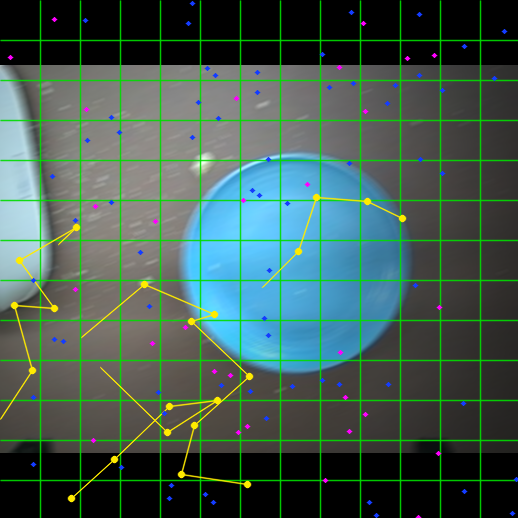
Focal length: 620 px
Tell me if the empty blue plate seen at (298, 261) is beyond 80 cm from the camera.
no

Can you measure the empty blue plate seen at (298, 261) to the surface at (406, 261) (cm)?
9.6 cm

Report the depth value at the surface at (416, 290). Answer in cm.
56.6 cm

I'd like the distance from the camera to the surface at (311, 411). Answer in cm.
59.7 cm

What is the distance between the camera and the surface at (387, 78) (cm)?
52.5 cm

